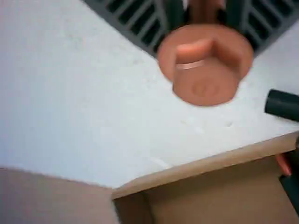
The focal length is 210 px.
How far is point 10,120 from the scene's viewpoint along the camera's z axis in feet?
0.830

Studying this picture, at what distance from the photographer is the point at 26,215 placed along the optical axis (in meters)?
0.242

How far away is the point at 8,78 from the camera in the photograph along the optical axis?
0.258 meters

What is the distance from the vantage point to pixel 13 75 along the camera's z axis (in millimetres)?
260
